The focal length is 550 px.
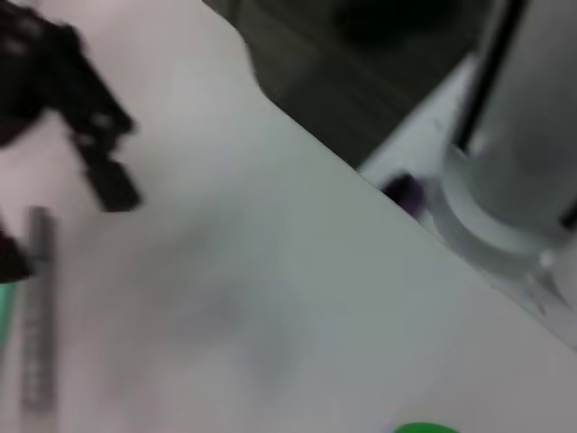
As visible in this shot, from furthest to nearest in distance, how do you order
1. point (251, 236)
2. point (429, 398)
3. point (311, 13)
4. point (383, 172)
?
point (311, 13), point (383, 172), point (251, 236), point (429, 398)

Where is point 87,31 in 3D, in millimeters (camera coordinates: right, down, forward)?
(-137, -132, 388)

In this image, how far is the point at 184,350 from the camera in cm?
29.8

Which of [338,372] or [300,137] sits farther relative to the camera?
[300,137]

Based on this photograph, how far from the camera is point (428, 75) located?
1.346 metres

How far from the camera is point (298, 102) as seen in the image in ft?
4.434

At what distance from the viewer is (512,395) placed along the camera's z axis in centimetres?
27.6

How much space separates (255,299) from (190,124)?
12.3 centimetres

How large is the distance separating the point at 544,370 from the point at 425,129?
3.505 ft

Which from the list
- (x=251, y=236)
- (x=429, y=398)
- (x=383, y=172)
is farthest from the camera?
(x=383, y=172)

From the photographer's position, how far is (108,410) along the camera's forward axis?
289mm

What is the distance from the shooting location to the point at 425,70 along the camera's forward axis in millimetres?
1350

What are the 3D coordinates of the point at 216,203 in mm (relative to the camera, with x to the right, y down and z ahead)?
(-40, -9, 329)

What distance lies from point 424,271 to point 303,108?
108.3 cm

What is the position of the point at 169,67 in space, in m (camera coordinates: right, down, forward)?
(-0.076, -0.102, 0.370)

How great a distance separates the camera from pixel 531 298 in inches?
40.69

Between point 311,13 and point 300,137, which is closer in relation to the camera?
point 300,137

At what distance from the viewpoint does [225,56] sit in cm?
36.9

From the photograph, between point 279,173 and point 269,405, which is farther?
point 279,173

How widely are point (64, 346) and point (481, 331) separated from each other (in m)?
0.224

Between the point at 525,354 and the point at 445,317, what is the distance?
4.2cm

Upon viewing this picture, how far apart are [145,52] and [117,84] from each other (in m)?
0.030

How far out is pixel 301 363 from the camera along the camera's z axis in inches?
11.42
